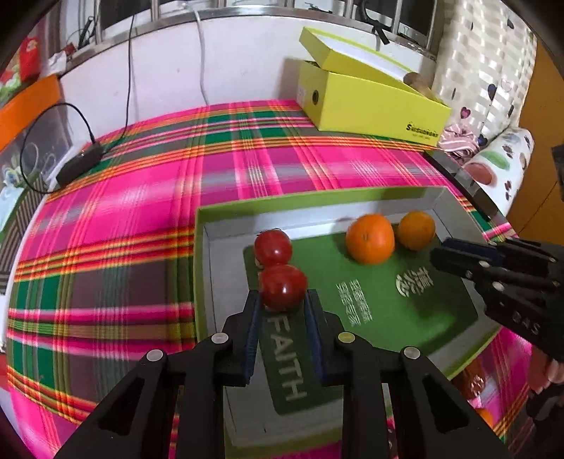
I'd like the distance from the camera to the round orange at (369,239).
A: 80 millimeters
B: 146 millimeters
C: 489 millimeters
D: 267 millimeters
Answer: B
Estimate depth: the yellow shoebox at (353,88).
A: 242 millimeters
B: 345 millimeters
C: 169 millimeters
D: 493 millimeters
Answer: A
Pick the nearer of the red tomato at (282,286) and the green-rimmed tray at (398,303).
A: the green-rimmed tray
B: the red tomato
Answer: B
